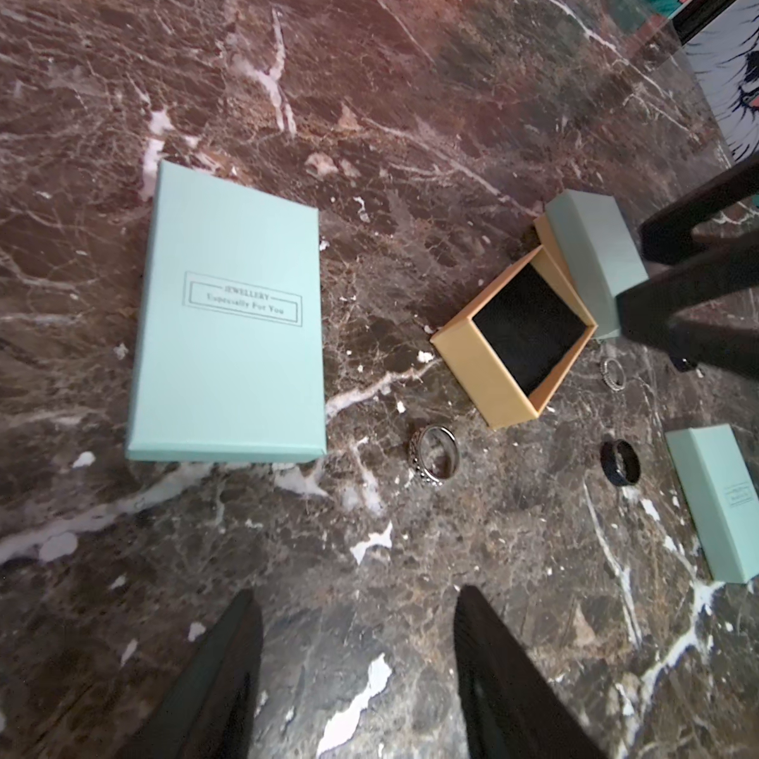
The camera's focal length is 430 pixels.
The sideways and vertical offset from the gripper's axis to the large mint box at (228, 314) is 36 millimeters to the left and 46 millimeters up.
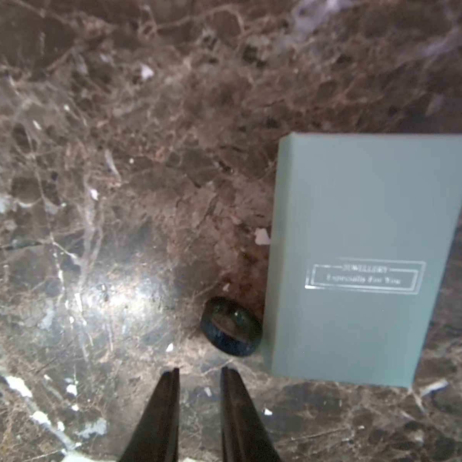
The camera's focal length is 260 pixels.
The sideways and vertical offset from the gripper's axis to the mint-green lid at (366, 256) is 53 millimeters to the right and 47 millimeters up.
